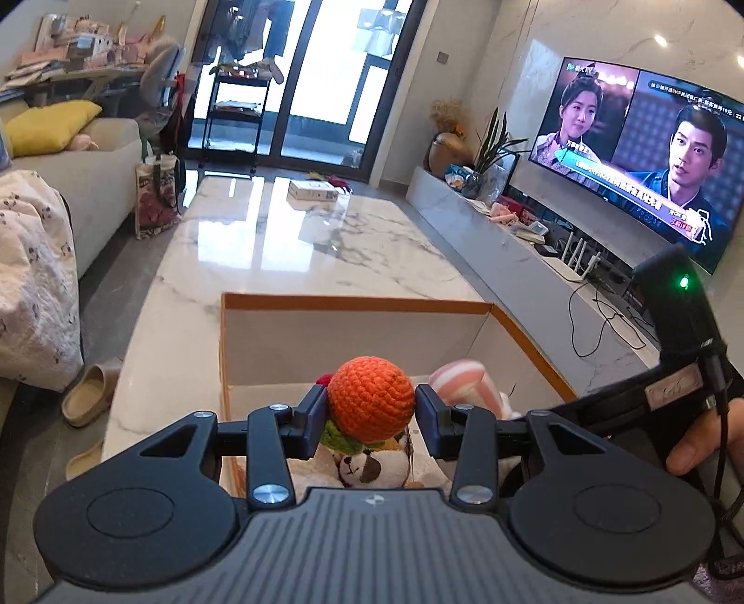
(1) When the orange crocheted ball toy is moved over to the TV, does it end up farther from the camera or closer to it?
Solution: farther
(2) which direction does the TV need to be dragged to reach the orange crocheted ball toy, right or left?
Solution: left
(3) Would a 70 mm gap between the fingers be too small for the orange crocheted ball toy?
Solution: no
(4) Up or down in the image: which way must the orange crocheted ball toy move to reach the TV?
Solution: up
